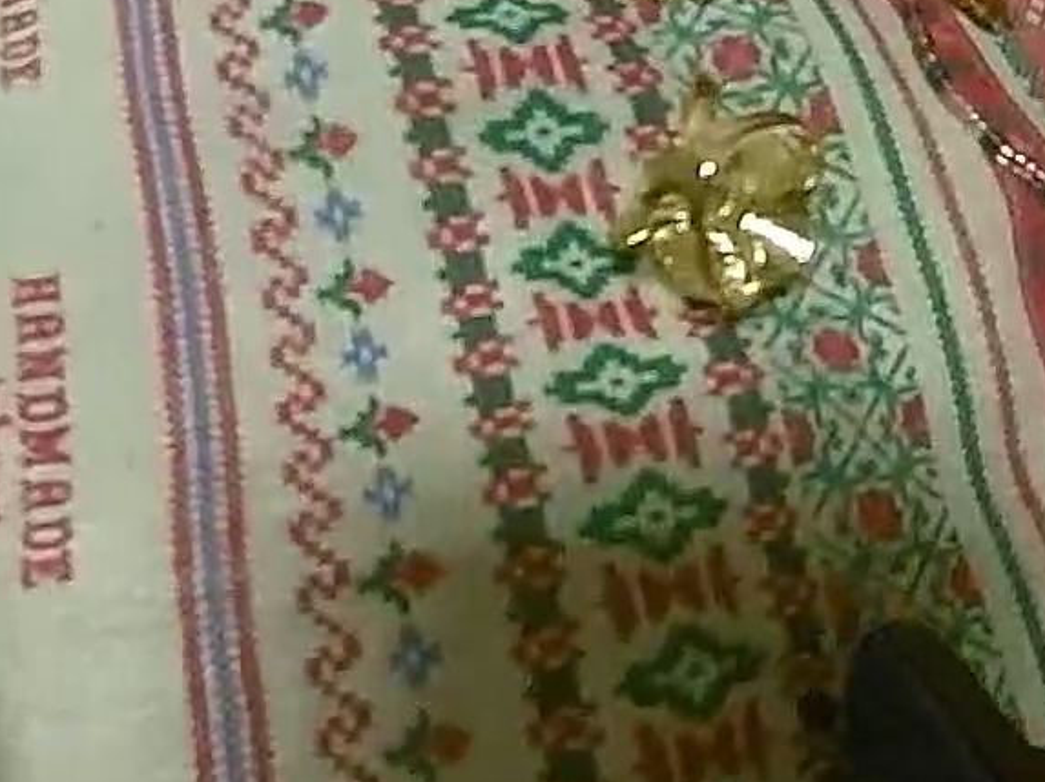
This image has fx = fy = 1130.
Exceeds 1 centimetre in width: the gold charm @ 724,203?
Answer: Yes.
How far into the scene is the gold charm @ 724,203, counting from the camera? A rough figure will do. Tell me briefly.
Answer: Estimated at 14 centimetres.
